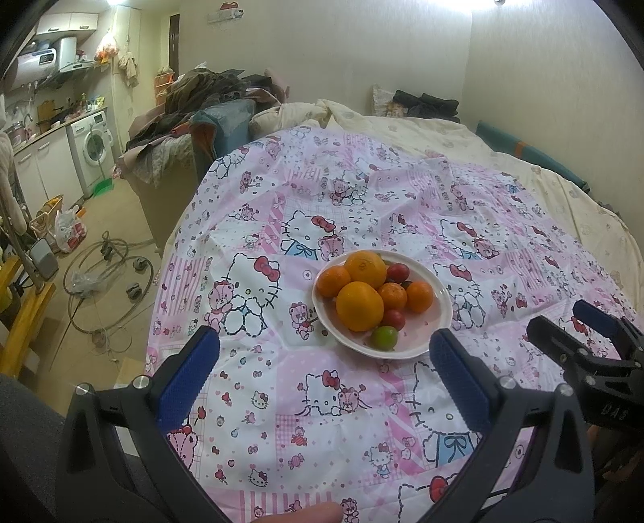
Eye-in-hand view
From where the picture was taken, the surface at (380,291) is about 13.0 inches away.
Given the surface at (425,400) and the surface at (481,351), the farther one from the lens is the surface at (481,351).
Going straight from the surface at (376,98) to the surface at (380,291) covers 61.6 inches.
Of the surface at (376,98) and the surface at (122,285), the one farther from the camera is the surface at (376,98).
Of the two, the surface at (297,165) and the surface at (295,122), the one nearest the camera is the surface at (297,165).
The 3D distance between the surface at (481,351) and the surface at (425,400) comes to 4.6 inches.
